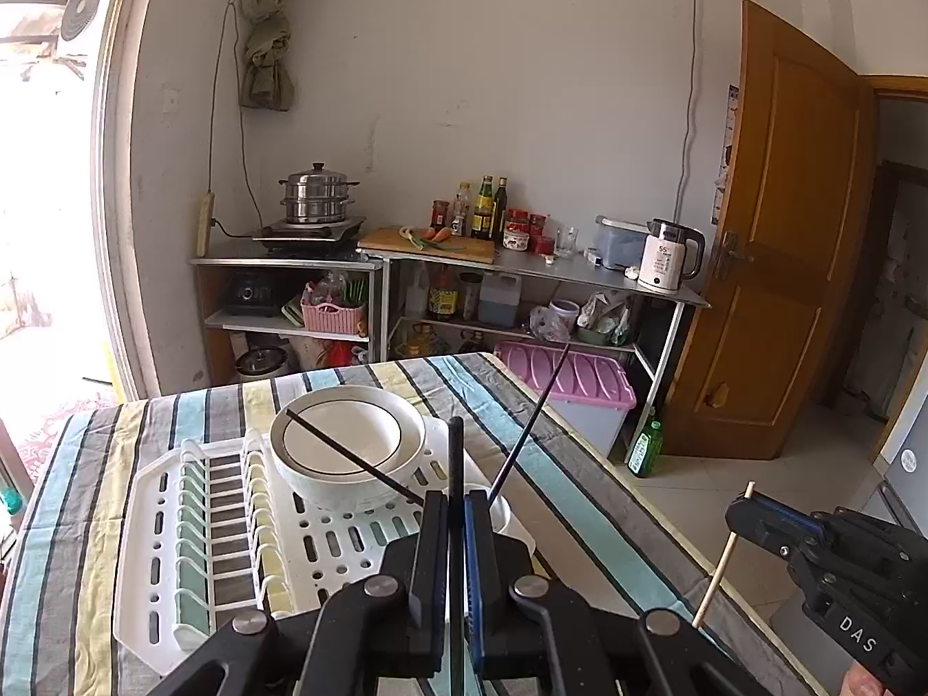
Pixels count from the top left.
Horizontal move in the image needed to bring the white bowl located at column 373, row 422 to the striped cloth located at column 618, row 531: right.
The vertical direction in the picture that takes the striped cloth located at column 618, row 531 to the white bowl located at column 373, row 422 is up.
